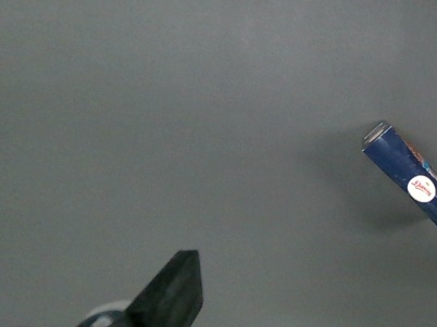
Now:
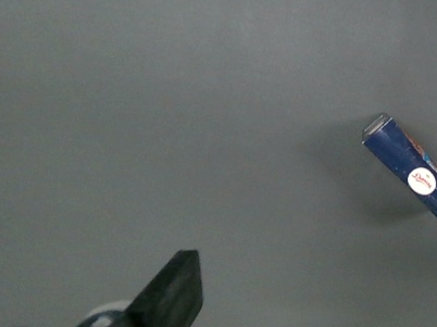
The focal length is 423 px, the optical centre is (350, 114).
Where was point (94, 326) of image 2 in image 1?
on the gripper
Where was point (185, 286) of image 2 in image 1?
on the gripper
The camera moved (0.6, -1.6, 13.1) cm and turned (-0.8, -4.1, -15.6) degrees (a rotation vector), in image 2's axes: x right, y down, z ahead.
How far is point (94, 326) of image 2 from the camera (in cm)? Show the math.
In image 1: it moves with the camera, so can't triangulate
Depth by eye ≈ 10.3 cm
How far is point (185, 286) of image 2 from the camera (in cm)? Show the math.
In image 1: it moves with the camera, so can't triangulate
Depth by eye ≈ 13.7 cm
